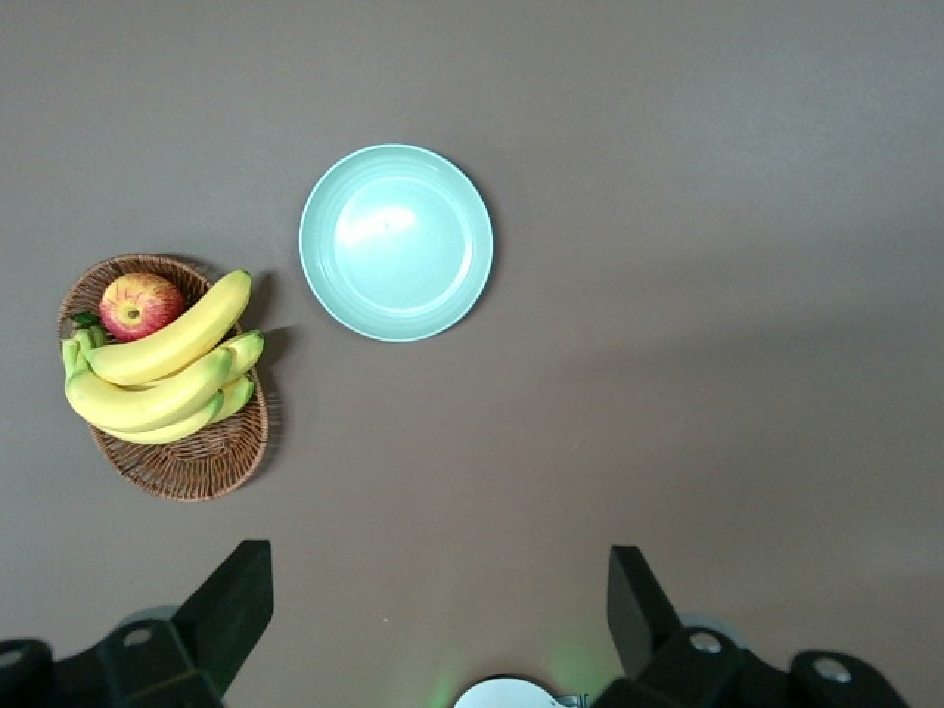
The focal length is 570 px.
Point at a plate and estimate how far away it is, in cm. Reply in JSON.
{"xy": [394, 235], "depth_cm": 59.8}
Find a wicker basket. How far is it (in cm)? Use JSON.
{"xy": [204, 465], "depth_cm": 65.7}
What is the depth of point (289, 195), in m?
0.597
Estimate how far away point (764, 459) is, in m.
0.647
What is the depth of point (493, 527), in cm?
67.6
